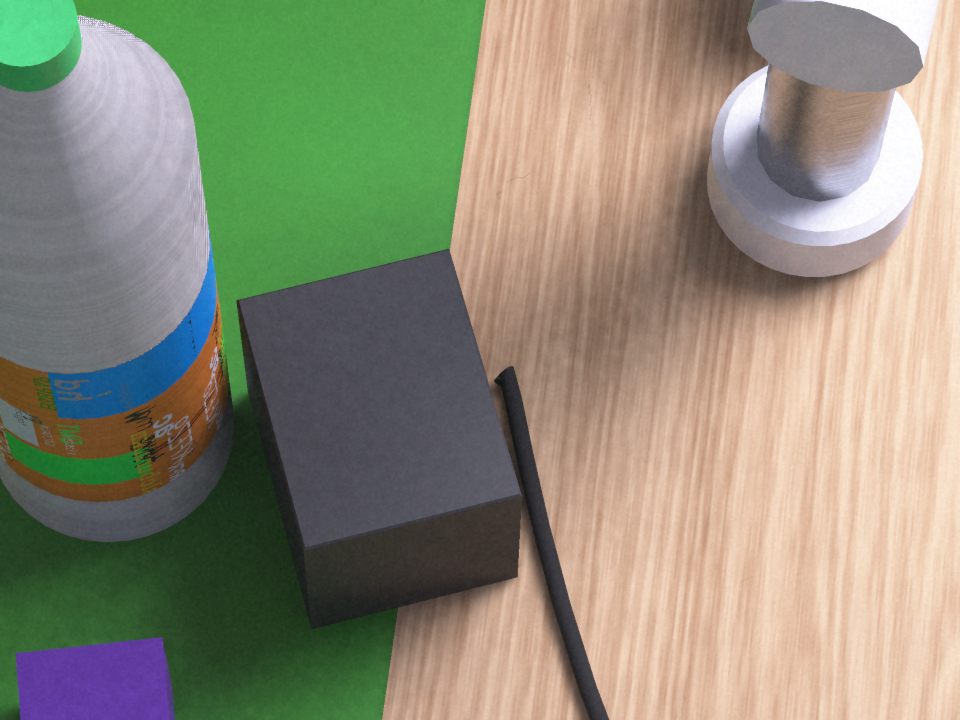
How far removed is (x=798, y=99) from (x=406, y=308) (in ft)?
0.50

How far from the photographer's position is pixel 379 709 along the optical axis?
4.358 feet

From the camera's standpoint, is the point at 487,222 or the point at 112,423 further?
the point at 487,222

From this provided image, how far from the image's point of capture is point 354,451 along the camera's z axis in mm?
1277

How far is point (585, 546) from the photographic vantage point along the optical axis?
1.35 m

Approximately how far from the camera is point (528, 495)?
1.35 m

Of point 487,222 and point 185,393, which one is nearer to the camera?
point 185,393

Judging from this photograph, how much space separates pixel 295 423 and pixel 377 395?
0.097ft

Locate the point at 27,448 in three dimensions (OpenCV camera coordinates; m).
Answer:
(-0.153, 0.030, 1.283)

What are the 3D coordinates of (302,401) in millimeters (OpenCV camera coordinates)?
(-60, 14, 1284)

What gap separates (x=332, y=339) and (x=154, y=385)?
0.260ft

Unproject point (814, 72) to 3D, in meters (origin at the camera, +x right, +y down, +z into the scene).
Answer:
(0.111, -0.095, 1.259)

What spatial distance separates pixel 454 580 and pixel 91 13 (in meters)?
0.27

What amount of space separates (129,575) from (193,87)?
0.20 meters

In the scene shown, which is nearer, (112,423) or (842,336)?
(112,423)

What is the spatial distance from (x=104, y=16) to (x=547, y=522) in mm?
264

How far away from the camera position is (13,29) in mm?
1081

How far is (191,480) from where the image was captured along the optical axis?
1.33m

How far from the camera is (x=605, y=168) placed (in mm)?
1410

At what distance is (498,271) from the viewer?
1394 millimetres

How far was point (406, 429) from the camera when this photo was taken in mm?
1280
